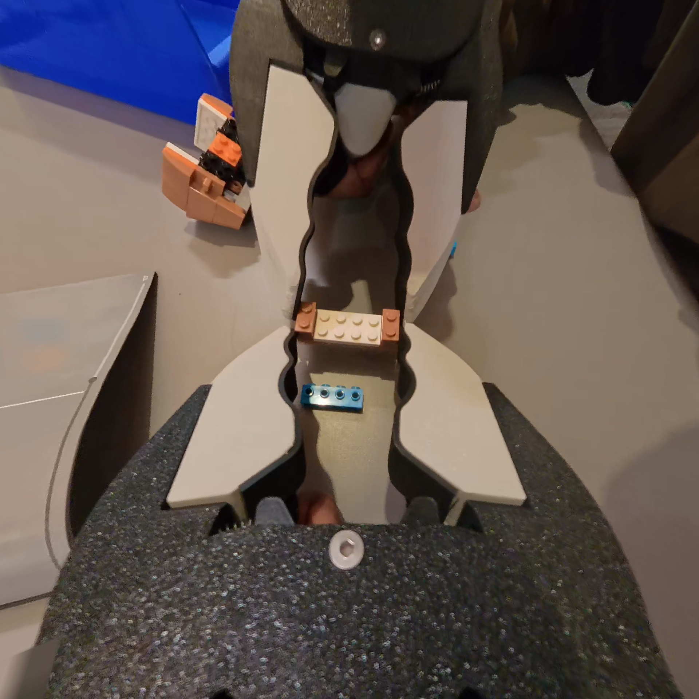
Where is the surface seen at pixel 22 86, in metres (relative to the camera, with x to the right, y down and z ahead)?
(-0.298, -0.240, 0.268)

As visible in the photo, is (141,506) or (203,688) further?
(141,506)

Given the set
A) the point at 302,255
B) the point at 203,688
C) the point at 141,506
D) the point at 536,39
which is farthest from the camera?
the point at 536,39

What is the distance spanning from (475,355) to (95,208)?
0.28 metres

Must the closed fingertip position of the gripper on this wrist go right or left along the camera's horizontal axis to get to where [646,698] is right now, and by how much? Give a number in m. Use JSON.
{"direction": "right", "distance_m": 0.039}

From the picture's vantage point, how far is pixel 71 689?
3.7 centimetres

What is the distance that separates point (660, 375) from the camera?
0.17 m

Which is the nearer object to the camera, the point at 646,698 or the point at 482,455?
the point at 646,698

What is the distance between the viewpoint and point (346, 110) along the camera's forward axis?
0.421ft

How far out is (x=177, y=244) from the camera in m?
0.20

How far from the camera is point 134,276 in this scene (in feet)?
0.61

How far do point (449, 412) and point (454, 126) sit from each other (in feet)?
0.37

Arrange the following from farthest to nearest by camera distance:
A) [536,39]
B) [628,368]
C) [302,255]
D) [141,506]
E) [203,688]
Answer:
[536,39], [628,368], [302,255], [141,506], [203,688]

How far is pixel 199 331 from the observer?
0.17 meters

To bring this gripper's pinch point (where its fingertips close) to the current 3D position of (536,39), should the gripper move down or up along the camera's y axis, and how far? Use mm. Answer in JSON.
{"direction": "up", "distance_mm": 233}

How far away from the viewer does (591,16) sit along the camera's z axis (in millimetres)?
217

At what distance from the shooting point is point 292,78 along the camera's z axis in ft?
0.35

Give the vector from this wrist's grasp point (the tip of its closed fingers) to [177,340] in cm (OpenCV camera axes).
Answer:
(-10.0, 0.4, 2.8)

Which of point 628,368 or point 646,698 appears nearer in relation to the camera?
point 646,698

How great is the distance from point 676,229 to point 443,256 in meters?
0.19

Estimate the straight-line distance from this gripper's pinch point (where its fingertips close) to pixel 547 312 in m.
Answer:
0.13

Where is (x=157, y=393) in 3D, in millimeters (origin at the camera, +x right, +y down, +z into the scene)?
(-104, 24, 159)

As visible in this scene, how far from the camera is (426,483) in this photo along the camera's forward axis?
6.7 centimetres

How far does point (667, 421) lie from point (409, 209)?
0.18 meters

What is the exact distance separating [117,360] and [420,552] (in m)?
0.19

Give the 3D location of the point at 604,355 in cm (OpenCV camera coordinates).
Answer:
(14.9, 0.4, 17.1)

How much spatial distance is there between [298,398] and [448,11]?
167mm
